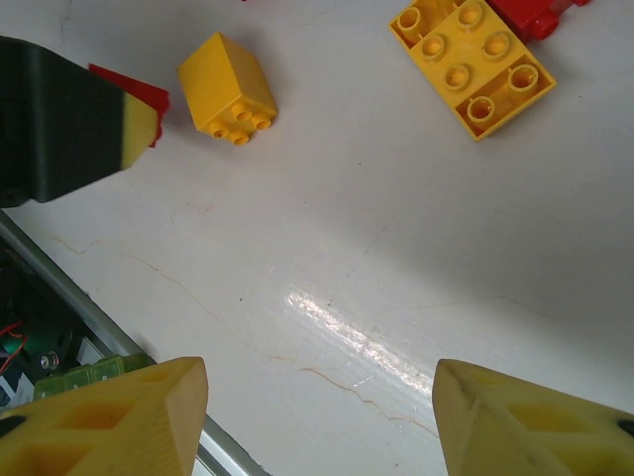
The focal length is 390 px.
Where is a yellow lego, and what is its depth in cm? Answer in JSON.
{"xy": [223, 81], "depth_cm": 18.6}
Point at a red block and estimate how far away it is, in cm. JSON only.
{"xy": [155, 96], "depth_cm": 20.2}
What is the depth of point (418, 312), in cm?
17.2
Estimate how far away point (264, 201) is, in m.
0.212
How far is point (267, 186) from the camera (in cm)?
21.1
